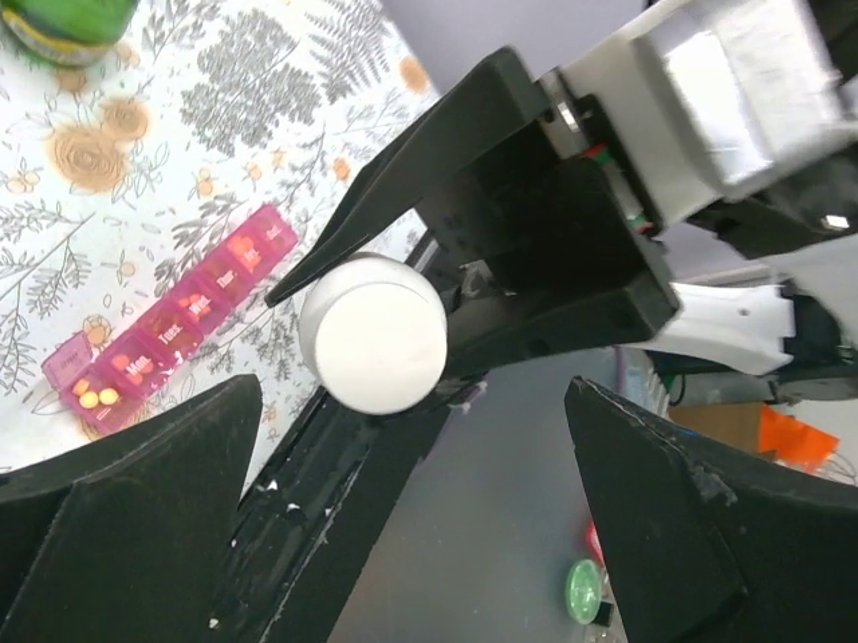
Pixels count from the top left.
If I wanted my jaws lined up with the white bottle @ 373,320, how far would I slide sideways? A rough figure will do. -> 1 cm to the left, roughly.
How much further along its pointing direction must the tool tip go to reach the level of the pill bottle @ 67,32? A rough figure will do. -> Estimated 25 cm.
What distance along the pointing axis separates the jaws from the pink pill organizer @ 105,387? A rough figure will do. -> About 10 cm along the axis.
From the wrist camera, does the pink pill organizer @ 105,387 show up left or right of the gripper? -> Easy: left.
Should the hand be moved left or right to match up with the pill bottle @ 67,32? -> I'd say left.
